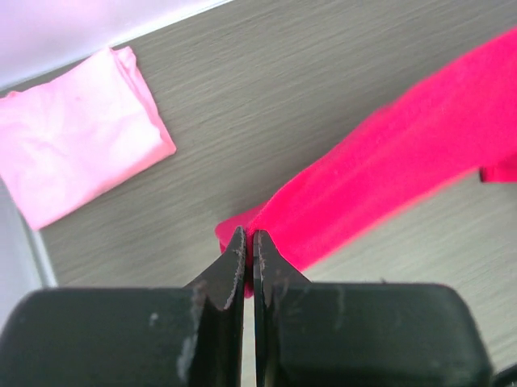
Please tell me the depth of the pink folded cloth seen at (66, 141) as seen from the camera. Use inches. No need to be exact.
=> 19 inches.
